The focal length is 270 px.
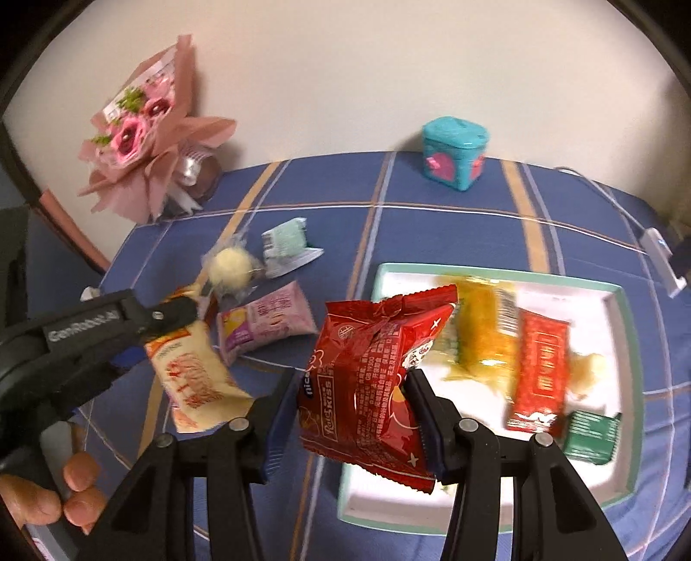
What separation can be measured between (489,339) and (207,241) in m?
0.407

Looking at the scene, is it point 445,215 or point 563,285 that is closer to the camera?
point 563,285

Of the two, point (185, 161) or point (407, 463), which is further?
point (185, 161)

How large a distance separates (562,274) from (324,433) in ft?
0.992

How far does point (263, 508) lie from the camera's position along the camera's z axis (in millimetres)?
182

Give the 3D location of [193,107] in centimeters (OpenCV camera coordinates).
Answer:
(-31.6, -39.7, 35.2)

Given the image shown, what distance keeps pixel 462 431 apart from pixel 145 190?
515 millimetres

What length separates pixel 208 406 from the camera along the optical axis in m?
0.125

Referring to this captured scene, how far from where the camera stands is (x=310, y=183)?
0.392 meters

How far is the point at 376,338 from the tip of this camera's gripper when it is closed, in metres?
0.042

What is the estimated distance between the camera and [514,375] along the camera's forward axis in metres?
0.193

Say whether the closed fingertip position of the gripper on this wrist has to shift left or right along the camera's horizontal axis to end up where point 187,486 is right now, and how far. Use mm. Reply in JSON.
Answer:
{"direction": "left", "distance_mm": 51}

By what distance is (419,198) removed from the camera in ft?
1.074

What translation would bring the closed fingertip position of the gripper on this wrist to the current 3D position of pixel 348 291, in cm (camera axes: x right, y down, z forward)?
(-0.2, -5.0, 14.8)

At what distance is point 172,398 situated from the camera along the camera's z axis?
121 millimetres

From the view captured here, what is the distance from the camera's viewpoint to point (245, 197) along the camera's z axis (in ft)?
1.359

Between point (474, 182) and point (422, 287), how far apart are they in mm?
210

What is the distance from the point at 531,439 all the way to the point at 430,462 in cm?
3.5

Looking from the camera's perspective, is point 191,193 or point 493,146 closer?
point 493,146

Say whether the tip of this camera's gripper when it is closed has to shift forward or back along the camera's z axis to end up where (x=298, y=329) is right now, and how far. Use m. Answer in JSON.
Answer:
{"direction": "forward", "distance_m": 0.114}

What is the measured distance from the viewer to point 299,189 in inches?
15.28

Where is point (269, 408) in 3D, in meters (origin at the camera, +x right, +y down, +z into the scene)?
(-0.028, 0.036, 0.084)

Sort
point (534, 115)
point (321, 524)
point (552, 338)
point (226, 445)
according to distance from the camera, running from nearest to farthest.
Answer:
point (226, 445) < point (321, 524) < point (552, 338) < point (534, 115)

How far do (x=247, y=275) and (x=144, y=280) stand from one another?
262mm

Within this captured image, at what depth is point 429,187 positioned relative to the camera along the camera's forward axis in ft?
1.104

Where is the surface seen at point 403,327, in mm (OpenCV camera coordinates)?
(19, 9, 95)

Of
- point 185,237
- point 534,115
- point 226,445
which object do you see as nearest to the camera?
point 226,445
